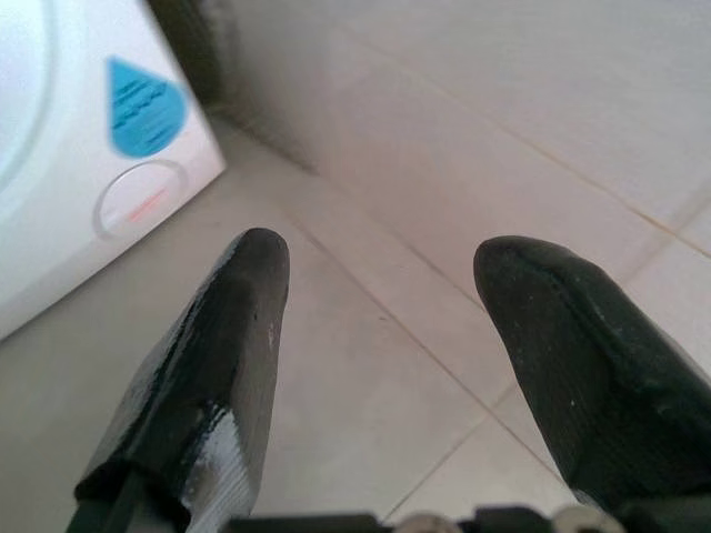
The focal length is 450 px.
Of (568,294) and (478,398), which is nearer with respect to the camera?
(568,294)

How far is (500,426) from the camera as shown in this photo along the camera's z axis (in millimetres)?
490

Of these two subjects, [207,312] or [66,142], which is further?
[66,142]

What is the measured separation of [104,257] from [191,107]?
222 millimetres

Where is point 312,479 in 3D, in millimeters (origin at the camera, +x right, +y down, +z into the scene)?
(-45, 244, 488)

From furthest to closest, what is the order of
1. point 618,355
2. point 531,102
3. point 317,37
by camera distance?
point 317,37, point 531,102, point 618,355

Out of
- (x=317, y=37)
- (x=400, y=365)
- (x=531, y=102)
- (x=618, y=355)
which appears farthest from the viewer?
(x=400, y=365)

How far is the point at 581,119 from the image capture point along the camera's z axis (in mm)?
253

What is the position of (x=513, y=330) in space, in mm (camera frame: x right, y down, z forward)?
(31, 14, 87)

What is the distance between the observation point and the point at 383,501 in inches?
18.45

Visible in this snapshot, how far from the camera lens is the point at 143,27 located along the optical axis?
42.5 centimetres

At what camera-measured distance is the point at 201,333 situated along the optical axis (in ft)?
0.202

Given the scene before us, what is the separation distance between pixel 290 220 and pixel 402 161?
0.252 metres

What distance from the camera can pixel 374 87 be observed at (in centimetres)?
40.1

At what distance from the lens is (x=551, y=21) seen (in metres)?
0.227

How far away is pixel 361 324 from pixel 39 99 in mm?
406

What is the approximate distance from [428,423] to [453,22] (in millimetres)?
403

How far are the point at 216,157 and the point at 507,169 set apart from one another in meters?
0.414

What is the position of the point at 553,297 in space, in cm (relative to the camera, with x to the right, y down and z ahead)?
(3.1, 0.6, 7.0)

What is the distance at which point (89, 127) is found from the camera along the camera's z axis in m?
0.442

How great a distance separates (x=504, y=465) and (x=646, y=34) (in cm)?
42.3

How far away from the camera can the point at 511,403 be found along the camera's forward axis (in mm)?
501
